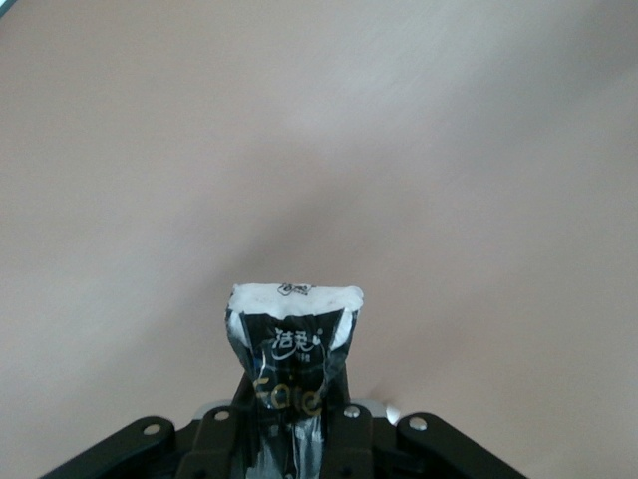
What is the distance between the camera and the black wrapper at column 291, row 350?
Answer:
about 121 mm
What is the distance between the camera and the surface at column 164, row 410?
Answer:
about 437 mm
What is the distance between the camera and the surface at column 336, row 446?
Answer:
about 95 mm
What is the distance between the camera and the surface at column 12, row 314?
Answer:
about 409 mm
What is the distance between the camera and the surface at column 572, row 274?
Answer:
about 379 mm
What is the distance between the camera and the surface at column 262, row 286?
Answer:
about 141 mm
